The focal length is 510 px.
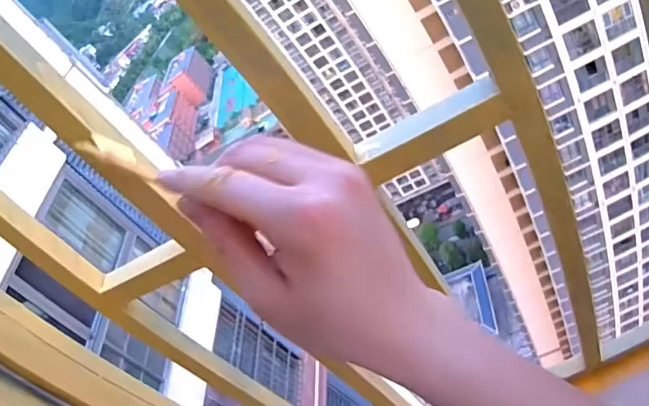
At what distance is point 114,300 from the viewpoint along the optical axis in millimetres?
400

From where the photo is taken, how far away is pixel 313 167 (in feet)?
0.73

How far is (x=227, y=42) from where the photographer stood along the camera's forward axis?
0.25 metres

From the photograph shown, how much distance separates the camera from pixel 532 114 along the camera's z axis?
29.1 centimetres
